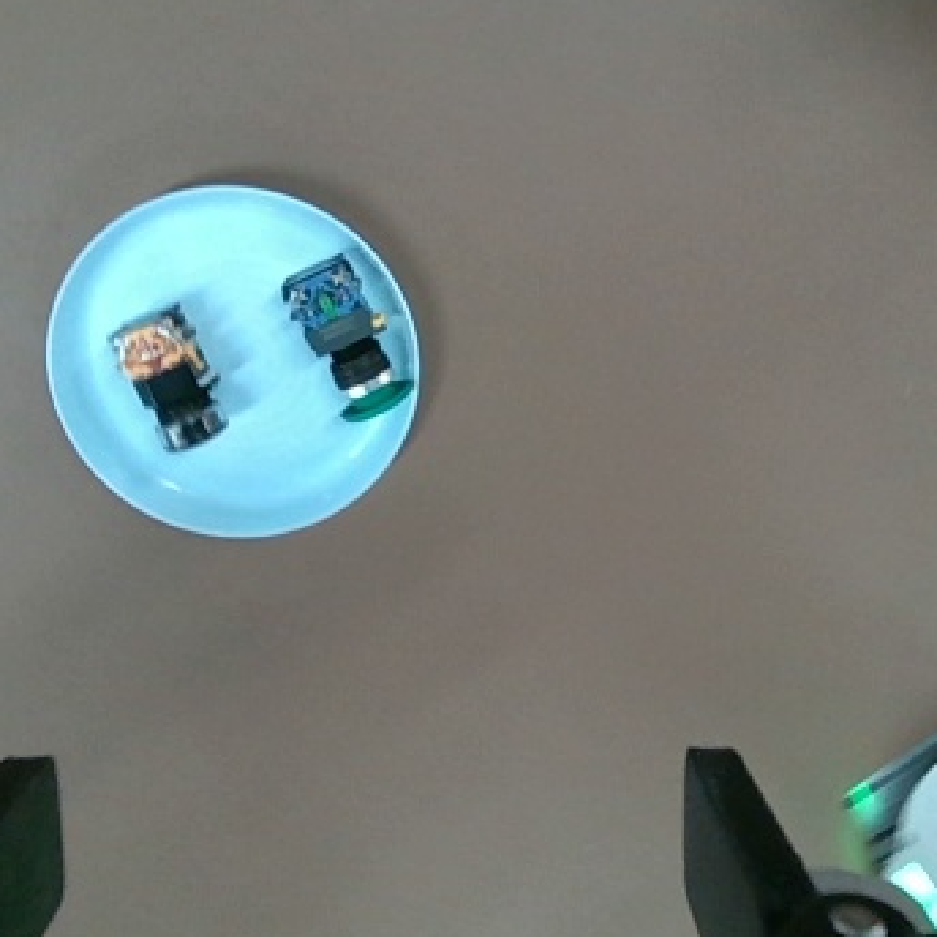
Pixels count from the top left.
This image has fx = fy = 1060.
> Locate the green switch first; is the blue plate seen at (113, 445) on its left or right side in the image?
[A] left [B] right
[A]
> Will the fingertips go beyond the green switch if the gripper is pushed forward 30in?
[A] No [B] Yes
[B]
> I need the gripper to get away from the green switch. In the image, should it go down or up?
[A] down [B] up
[A]
